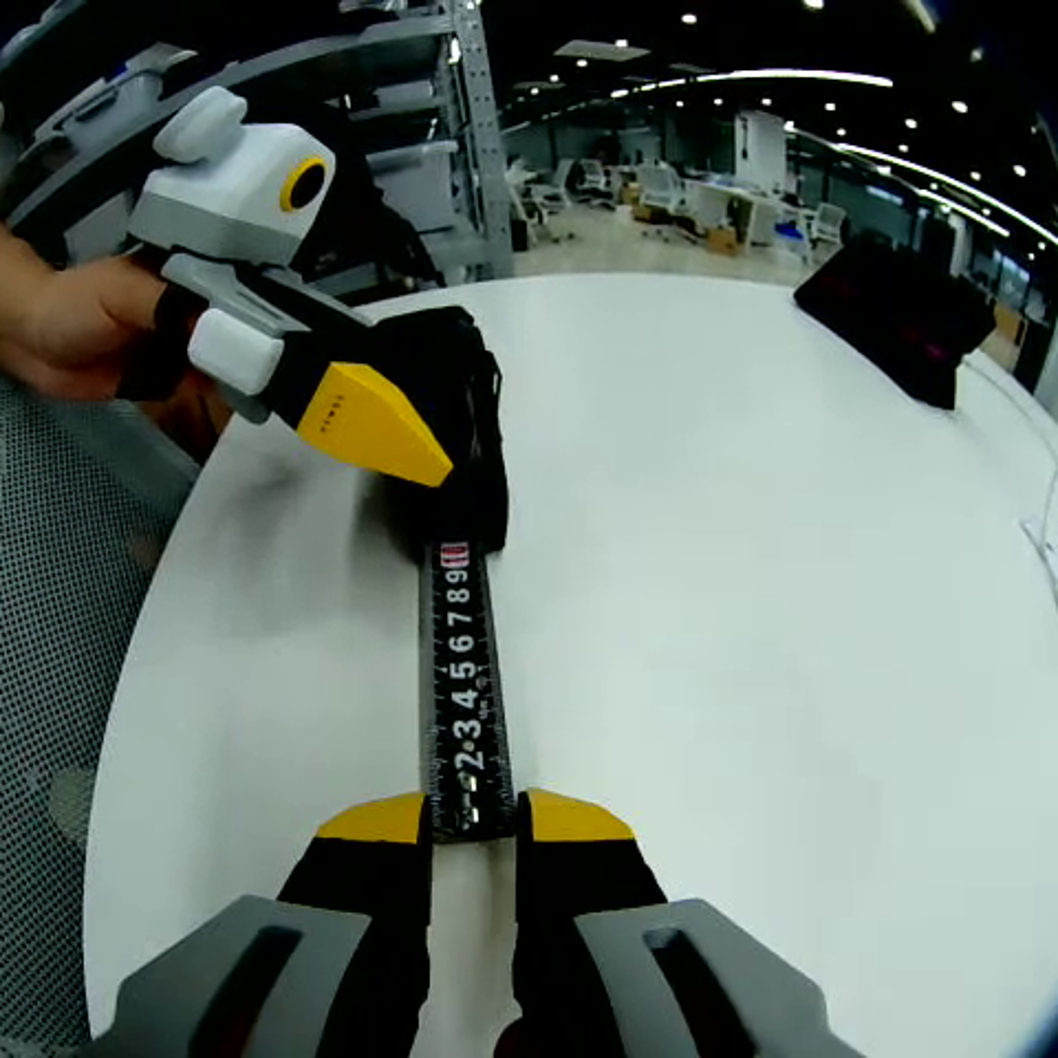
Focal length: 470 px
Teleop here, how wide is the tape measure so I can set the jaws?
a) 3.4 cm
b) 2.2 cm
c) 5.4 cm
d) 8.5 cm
b
